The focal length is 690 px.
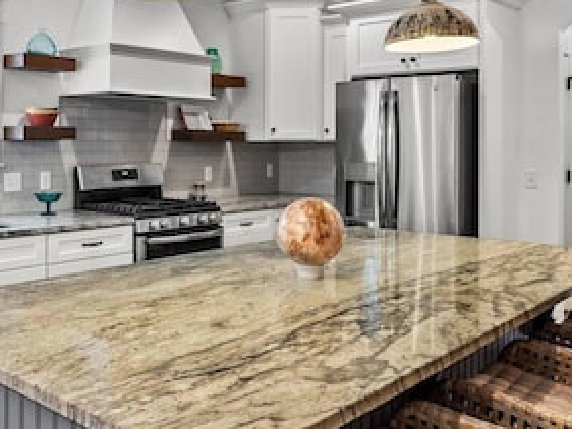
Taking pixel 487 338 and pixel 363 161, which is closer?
pixel 487 338

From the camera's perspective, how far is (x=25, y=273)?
3444mm

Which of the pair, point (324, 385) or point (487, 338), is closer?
point (324, 385)

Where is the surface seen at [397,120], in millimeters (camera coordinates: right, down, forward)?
(764, -662, 4917)

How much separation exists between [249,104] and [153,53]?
1.29 m

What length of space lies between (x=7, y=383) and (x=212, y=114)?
4.32 meters

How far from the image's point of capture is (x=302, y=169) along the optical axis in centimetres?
598

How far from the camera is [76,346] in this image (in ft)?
4.88

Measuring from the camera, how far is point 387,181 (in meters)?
4.97

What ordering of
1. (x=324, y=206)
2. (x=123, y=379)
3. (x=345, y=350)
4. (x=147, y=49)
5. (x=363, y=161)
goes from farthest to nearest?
(x=363, y=161), (x=147, y=49), (x=324, y=206), (x=345, y=350), (x=123, y=379)

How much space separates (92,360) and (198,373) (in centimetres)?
22

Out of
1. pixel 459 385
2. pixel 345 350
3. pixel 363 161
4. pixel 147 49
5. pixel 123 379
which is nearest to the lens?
pixel 123 379

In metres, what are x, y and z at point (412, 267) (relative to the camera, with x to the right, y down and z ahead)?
(0.44, 0.18, 2.60)

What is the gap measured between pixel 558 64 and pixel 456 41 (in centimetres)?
217

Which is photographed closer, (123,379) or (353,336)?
(123,379)

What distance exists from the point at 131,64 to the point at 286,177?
2.29 meters

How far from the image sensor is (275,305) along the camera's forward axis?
6.37ft

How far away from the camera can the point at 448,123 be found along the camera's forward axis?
15.5ft

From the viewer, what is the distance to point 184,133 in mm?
4973

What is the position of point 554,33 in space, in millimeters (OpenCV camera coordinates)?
(1745, -1204, 4724)

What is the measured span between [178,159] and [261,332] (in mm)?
3627

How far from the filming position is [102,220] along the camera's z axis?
3830mm

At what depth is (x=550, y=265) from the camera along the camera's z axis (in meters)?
2.70
